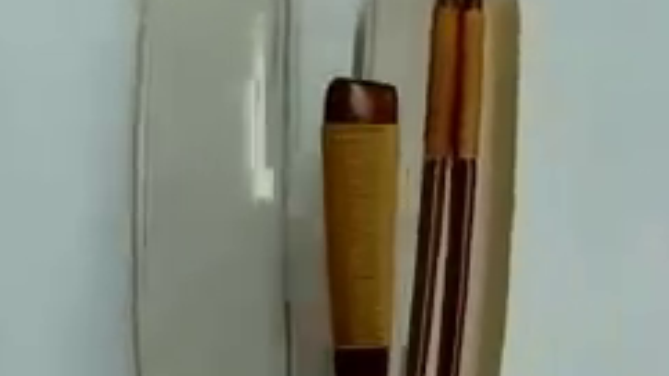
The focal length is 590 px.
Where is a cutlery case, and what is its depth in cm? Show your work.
Position in the image: (208, 197)
Opposite edges: (134, 241), (283, 241)
Span in pixels = 283 - 134 = 149 px
Real span ≈ 5.0 cm
Depth = focal length · real span / span in pixels = 590 · 5.0 / 149 = 19.8 cm
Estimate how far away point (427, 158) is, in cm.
19.8
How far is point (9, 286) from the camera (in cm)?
17.4
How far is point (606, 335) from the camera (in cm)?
20.5
